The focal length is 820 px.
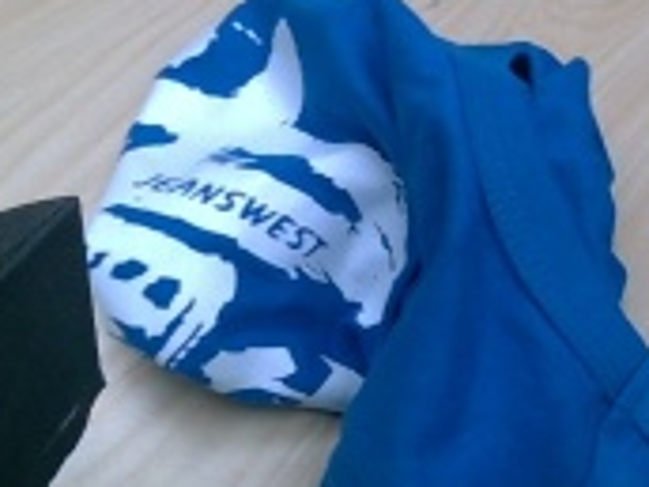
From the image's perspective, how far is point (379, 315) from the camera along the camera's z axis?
0.736 feet

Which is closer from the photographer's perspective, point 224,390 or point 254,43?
point 224,390

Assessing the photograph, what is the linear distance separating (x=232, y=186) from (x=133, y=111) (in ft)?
0.28

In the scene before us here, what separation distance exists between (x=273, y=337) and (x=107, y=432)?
0.163ft

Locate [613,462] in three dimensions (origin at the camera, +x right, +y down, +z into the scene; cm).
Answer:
(6.2, 4.7, 17.4)

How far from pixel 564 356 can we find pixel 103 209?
0.409ft

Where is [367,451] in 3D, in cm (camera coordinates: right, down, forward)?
(0.9, 4.3, 17.3)

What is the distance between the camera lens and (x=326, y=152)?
0.23m

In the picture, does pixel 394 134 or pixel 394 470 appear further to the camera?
pixel 394 134

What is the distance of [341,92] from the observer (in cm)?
22.6

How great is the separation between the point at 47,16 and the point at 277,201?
6.06 inches

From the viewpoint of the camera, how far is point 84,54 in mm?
304

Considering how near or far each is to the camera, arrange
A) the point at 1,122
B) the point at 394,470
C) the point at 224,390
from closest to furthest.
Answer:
the point at 394,470 < the point at 224,390 < the point at 1,122

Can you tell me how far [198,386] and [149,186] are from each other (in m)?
0.06

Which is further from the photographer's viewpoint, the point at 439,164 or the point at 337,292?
the point at 337,292

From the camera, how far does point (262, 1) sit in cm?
25.9

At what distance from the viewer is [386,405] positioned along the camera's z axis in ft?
0.57

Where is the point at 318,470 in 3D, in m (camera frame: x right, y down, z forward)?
(-0.001, 0.058, 0.215)

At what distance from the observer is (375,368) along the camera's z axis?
7.17 inches

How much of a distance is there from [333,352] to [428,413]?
0.06m

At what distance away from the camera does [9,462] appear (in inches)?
3.12

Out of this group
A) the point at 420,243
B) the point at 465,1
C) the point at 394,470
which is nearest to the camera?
the point at 394,470

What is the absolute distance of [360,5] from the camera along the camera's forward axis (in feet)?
0.76
